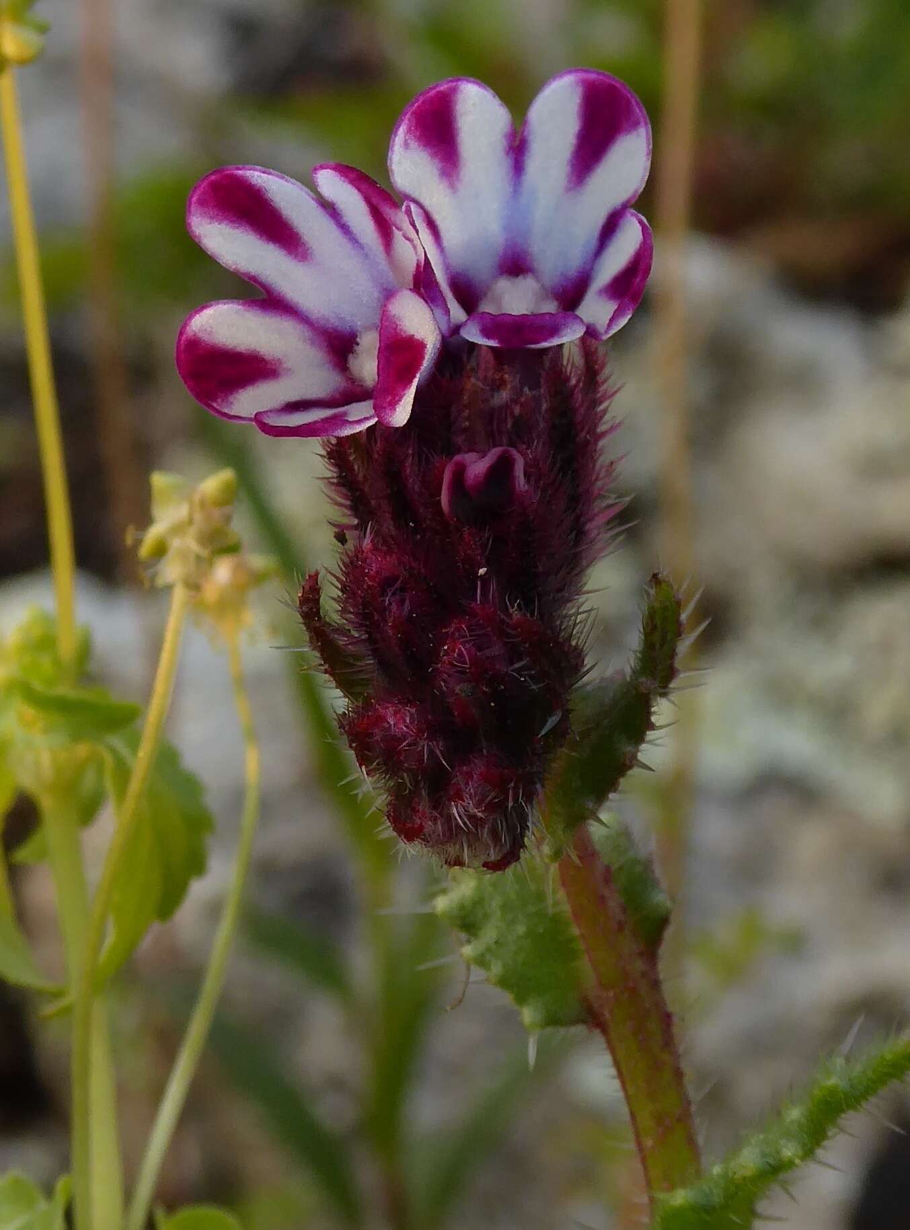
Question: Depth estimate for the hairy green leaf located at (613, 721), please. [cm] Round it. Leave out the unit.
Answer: 8

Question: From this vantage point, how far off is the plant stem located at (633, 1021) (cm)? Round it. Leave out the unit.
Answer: 8

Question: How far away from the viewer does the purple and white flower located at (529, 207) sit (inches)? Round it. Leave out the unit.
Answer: 3

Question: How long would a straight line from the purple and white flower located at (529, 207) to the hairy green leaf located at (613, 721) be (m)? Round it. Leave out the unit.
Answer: 0.02

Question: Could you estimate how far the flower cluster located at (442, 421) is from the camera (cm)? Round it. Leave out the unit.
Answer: 8

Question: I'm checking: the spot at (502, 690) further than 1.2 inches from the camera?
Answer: yes

